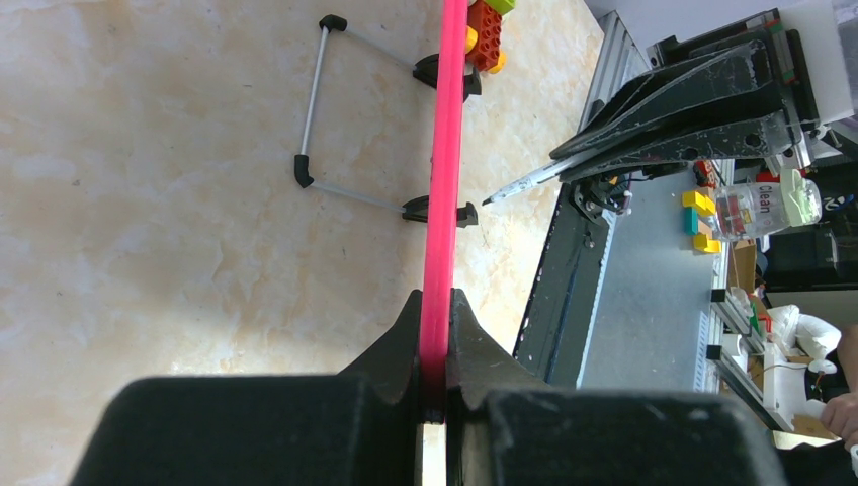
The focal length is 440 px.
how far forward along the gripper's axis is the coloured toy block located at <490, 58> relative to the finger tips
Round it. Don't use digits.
Thirty-eight centimetres

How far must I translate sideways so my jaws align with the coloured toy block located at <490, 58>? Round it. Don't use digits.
Six centimetres to the right

